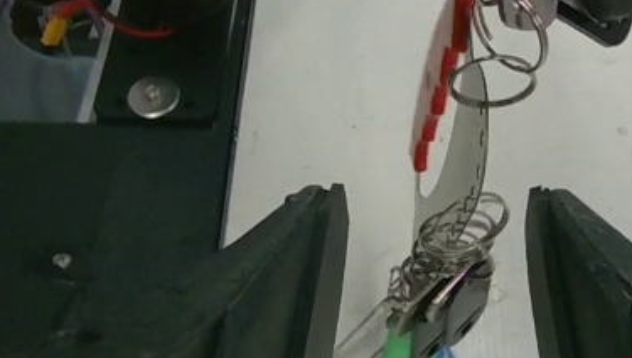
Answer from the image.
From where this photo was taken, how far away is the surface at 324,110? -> 45.7 centimeters.
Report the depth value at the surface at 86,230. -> 41.8 centimeters.
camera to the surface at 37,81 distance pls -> 47.4 centimeters.
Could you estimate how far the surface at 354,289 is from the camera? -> 39.7 centimeters.
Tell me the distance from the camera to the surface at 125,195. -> 42.8 centimeters.
